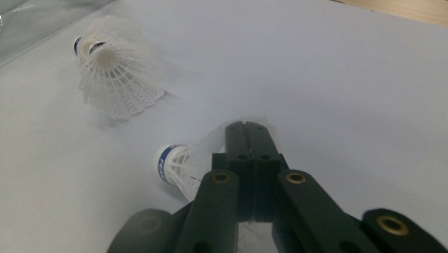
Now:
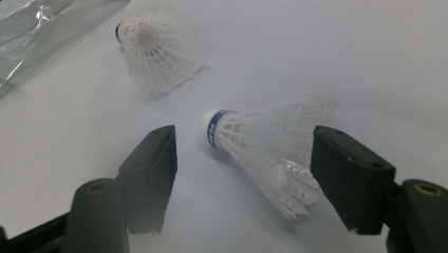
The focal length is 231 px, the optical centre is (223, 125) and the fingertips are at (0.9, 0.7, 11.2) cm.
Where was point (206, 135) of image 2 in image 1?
[157, 171]
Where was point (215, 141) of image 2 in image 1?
[165, 176]
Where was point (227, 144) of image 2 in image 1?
[175, 177]
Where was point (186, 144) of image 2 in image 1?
[143, 179]
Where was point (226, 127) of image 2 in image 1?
[174, 160]
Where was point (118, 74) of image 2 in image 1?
[75, 93]
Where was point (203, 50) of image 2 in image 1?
[166, 75]
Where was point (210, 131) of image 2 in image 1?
[160, 166]
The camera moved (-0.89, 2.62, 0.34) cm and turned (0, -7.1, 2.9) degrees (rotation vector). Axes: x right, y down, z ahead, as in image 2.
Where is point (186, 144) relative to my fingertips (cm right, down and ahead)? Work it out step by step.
Match in image 1: (143, 179)
Lens distortion: small
Without the rotation = (143, 179) rotated by (0, 7.1, -2.9) degrees = (177, 180)
Shift in y = 180 - 144 = 36 px
Pixels from centre = 180 - 125 = 55 px
Depth = (focal length × move down - pixels from centre × move ahead) / shift = (231 × 2.62 - 55 × 0.34) / 36 = (605.22 - 18.7) / 36 = 586.52 / 36 = 16.3 cm
Right of the camera = (x - centre x) × depth / focal length = (186 - 223) × 16.3 / 231 = -2.6 cm
Down from the camera = (y - centre y) × depth / focal length = (144 - 125) × 16.3 / 231 = 1.3 cm
Offset = (right, down, depth) - fingertips = (-2.6, 1.3, 16.3) - (0.9, 0.7, 11.2) = (-3.5, 0.6, 5.1) cm
Would the fingertips close on that exact spot? no
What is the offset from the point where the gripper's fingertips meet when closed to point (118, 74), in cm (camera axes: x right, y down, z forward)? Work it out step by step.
Match in image 1: (75, 93)
Lens distortion: small
Without the rotation = (75, 93) rotated by (0, 7.1, -2.9) degrees = (111, 101)
Shift in y = 101 - 74 = 27 px
Pixels from centre = 101 - 125 = -24 px
Depth = (focal length × move down - pixels from centre × move ahead) / shift = (231 × 2.62 - (-24) × 0.34) / 27 = (605.22 - (-8.16)) / 27 = 613.38 / 27 = 22.7 cm
Right of the camera = (x - centre x) × depth / focal length = (118 - 223) × 22.7 / 231 = -10.3 cm
Down from the camera = (y - centre y) × depth / focal length = (74 - 125) × 22.7 / 231 = -5.0 cm
Offset = (right, down, depth) - fingertips = (-10.3, -5.0, 22.7) - (0.9, 0.7, 11.2) = (-11.2, -5.7, 11.5) cm
Would the fingertips close on that exact spot? no
